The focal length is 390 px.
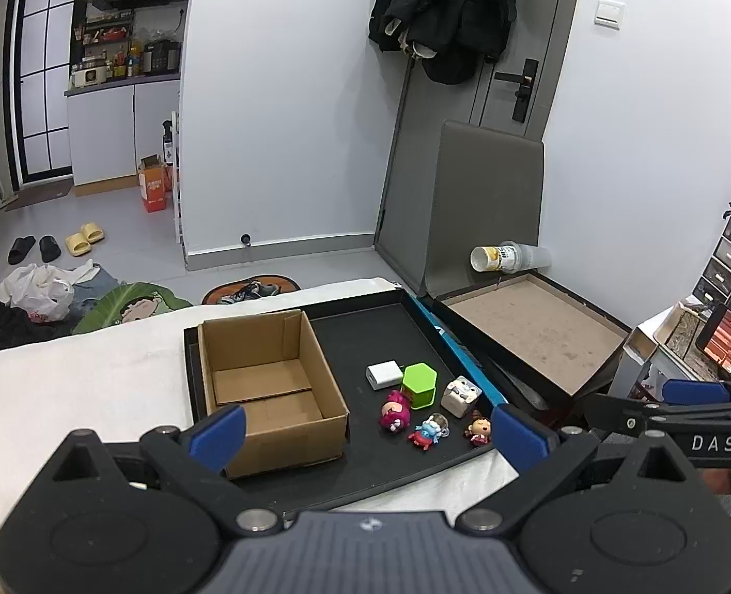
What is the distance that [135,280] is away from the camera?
1470 mm

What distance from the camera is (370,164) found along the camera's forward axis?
171.2 cm

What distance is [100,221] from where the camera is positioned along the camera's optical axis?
5.997ft

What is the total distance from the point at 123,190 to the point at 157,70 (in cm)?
90.2

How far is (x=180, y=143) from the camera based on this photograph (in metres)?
1.30

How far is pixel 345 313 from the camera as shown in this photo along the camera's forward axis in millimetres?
716

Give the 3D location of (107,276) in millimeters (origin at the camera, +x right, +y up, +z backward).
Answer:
(-1139, 106, -1421)

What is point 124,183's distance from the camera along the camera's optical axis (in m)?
2.21

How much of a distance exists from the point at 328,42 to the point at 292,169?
573 millimetres

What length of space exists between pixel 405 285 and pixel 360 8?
1.25 m

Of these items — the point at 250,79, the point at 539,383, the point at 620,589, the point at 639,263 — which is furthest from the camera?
the point at 250,79

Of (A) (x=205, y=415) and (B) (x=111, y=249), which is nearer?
(A) (x=205, y=415)

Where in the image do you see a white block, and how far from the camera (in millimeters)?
(385, 374), 585 millimeters

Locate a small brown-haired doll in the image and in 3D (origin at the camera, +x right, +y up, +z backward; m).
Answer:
(480, 429), at (0.164, -0.188, -0.511)

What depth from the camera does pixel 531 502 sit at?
6.1cm

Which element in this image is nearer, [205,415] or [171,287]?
[205,415]

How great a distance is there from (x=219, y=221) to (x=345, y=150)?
631 mm

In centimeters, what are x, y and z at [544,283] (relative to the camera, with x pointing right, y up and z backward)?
(50.1, 4.2, -99.5)

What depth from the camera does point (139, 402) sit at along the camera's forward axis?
1.602 feet

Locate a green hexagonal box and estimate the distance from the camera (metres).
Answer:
(420, 385), 0.534 metres

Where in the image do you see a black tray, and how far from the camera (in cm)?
(374, 328), 69.6 cm
